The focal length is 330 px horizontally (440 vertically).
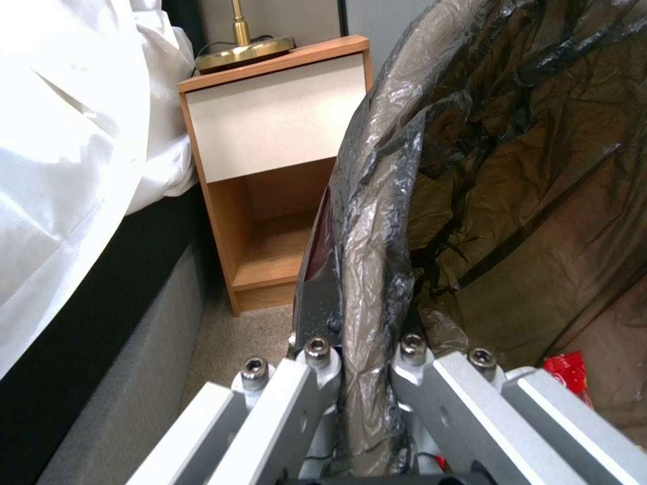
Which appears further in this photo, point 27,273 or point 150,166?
point 150,166

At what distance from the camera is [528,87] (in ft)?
0.60

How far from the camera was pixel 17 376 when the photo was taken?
0.32 meters

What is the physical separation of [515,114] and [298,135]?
510 mm

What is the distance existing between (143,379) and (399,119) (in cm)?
52.9

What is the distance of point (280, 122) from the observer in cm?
65.5

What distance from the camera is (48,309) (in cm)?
30.5

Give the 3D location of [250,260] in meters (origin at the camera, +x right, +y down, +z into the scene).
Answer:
(-0.190, 0.030, 0.866)

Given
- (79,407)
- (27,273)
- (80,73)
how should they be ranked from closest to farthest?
1. (27,273)
2. (80,73)
3. (79,407)

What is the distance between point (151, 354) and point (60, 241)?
257 millimetres

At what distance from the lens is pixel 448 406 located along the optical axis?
83mm

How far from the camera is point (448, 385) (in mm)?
83

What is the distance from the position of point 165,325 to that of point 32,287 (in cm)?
31.3

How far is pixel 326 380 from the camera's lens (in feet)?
0.32

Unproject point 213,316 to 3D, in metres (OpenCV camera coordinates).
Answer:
(-0.269, 0.133, 0.812)

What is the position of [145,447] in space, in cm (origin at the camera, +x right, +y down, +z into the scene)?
(-27.0, 23.1, 49.4)

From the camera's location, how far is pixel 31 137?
0.966ft

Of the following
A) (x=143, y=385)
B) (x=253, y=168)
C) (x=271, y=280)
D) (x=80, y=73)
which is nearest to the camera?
(x=80, y=73)

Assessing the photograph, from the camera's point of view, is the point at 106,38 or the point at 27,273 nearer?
the point at 27,273

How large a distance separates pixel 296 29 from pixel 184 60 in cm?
31.7

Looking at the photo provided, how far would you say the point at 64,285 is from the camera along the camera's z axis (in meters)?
0.32

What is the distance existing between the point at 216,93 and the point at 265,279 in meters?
0.33

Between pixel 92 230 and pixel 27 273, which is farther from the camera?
pixel 92 230
